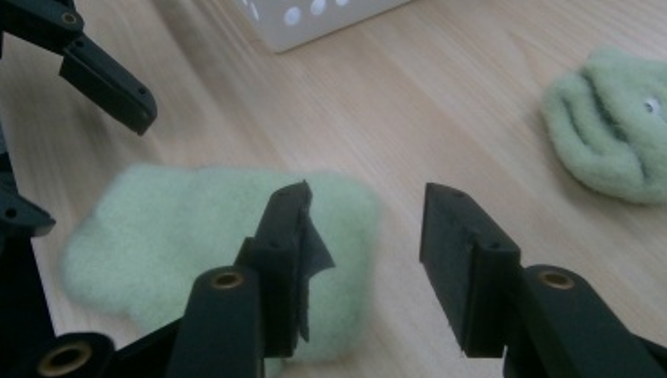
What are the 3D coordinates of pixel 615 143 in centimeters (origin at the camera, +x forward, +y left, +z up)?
(15.9, -11.4, 1.8)

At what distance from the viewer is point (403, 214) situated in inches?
6.64

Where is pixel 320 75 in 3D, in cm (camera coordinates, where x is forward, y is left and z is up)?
(21.0, 0.7, 6.1)

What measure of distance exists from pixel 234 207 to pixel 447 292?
8.4 cm

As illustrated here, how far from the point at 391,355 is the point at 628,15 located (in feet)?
0.782

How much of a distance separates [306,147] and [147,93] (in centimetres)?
7.2

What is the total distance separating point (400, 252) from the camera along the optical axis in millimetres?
160

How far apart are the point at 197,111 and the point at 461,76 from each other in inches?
5.45

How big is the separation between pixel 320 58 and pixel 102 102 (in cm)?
11.0

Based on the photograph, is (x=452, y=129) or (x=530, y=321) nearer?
(x=530, y=321)

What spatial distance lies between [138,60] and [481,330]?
223mm

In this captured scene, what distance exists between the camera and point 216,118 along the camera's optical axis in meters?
0.197

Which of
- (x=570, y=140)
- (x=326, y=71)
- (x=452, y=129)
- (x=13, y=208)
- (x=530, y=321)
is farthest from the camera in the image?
(x=326, y=71)

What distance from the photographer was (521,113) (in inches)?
7.67

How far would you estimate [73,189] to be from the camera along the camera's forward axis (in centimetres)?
17.8

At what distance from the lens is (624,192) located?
0.514 ft

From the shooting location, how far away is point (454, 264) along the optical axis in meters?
0.082

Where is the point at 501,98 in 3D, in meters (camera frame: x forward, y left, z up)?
(0.200, -0.085, 0.046)

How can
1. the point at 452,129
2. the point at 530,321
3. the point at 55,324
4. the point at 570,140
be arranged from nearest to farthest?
the point at 530,321
the point at 55,324
the point at 570,140
the point at 452,129

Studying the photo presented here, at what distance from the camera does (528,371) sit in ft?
0.213

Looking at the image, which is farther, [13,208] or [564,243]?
[564,243]

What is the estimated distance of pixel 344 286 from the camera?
0.475 feet

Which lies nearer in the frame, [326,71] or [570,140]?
[570,140]
